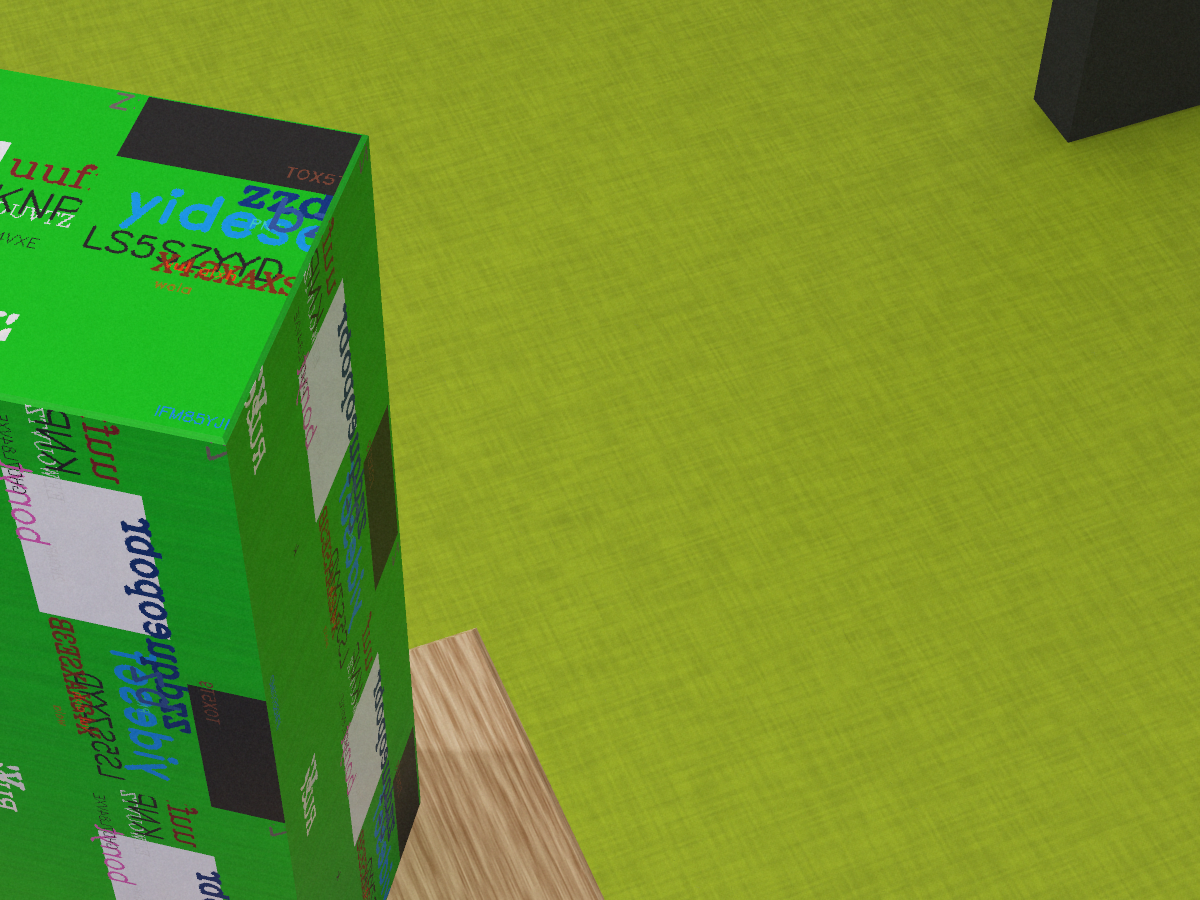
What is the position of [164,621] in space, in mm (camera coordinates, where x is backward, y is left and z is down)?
(-411, 73, 29)

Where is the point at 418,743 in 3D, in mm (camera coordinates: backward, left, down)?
(-585, 43, 70)

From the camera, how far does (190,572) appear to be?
1.305 ft

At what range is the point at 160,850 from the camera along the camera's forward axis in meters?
0.47

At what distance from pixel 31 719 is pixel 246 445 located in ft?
0.31

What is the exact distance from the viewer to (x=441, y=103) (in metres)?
2.00

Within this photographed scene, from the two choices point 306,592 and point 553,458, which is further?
point 553,458

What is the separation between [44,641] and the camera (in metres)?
0.42

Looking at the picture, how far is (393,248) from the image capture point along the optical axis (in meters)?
1.89

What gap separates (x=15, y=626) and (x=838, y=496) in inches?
52.80

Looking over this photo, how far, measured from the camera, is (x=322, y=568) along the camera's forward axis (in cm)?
44.2

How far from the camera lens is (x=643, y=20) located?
207.4cm

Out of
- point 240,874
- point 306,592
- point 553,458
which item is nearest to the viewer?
point 306,592

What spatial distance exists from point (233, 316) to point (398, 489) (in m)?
1.35

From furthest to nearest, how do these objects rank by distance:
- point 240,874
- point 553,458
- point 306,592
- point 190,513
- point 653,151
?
point 653,151
point 553,458
point 240,874
point 306,592
point 190,513

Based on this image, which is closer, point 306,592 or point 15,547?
point 15,547

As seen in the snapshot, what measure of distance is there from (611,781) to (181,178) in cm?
120.3

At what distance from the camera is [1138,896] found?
153.0 cm

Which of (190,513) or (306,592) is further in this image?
(306,592)

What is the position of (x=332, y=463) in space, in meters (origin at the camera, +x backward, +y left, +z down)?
(-0.434, 0.047, 0.002)

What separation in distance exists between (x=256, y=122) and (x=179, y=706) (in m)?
0.10

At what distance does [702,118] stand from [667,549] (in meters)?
0.45

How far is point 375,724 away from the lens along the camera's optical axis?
510 mm
